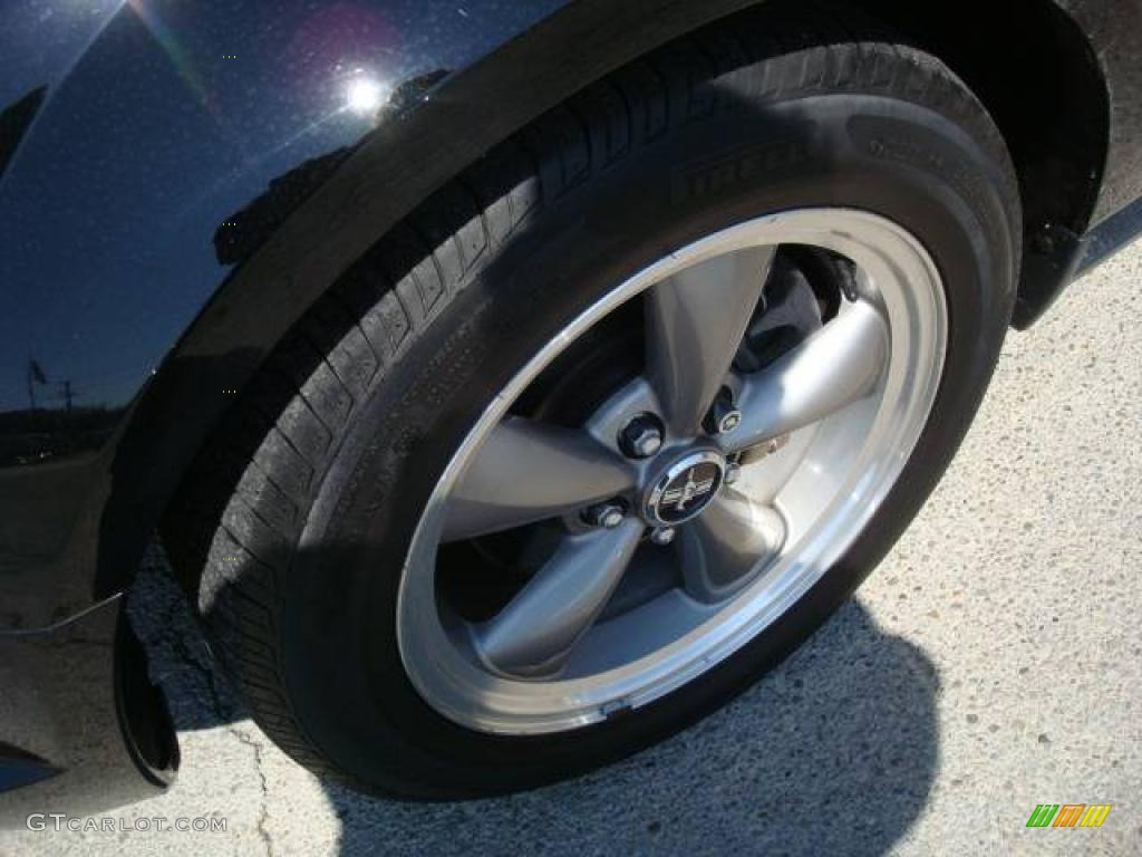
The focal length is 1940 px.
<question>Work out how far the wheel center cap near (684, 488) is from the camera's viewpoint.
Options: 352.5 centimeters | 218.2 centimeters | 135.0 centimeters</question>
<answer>135.0 centimeters</answer>
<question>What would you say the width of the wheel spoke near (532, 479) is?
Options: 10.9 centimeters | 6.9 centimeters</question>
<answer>6.9 centimeters</answer>
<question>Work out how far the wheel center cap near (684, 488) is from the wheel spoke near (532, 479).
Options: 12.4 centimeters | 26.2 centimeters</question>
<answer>12.4 centimeters</answer>
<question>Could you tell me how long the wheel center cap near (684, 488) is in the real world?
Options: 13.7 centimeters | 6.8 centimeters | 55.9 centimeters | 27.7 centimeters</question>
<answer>6.8 centimeters</answer>
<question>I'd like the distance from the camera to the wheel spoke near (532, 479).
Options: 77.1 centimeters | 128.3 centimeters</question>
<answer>128.3 centimeters</answer>
